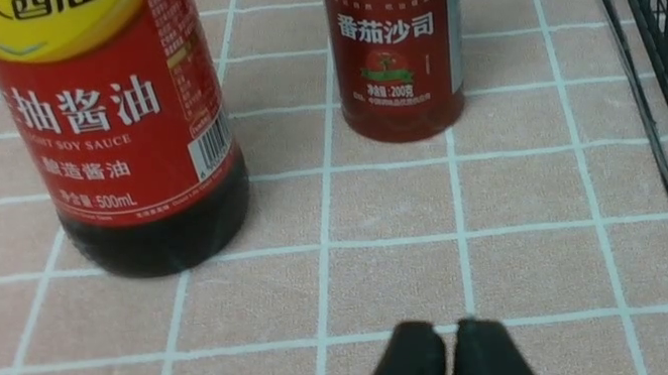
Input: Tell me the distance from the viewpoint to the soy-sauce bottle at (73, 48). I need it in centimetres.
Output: 24.6
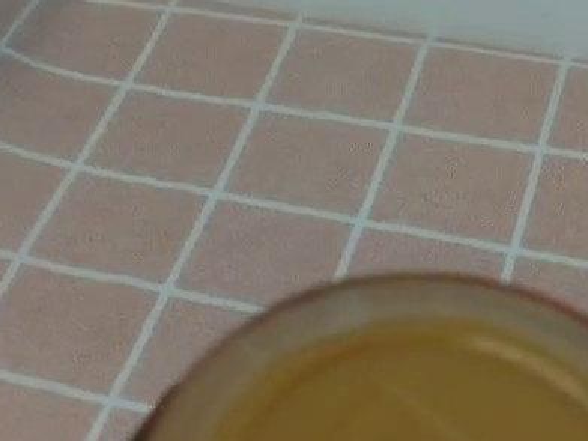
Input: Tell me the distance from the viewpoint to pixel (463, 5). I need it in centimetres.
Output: 46.4
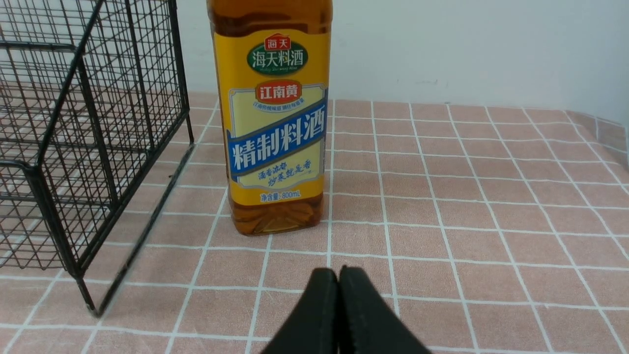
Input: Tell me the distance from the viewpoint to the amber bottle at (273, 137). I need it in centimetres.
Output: 36.3
